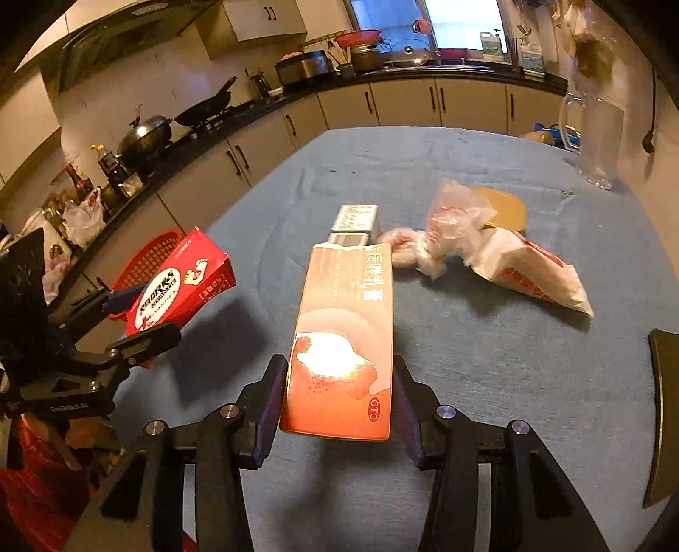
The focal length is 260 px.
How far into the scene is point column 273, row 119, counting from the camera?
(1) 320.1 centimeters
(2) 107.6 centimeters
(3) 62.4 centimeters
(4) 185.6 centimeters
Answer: 2
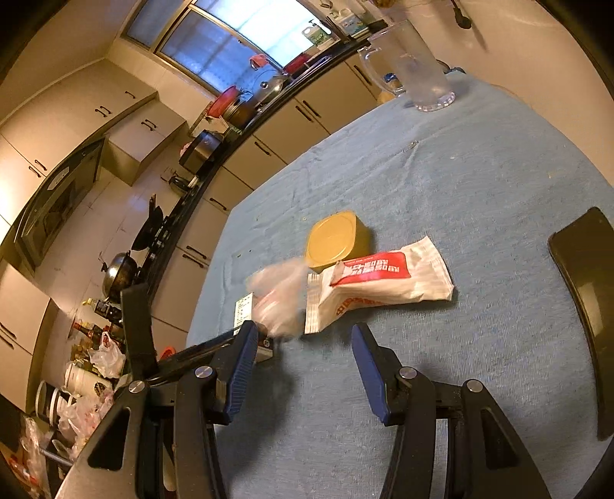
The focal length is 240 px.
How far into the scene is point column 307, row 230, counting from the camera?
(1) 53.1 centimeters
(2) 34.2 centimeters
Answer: 2
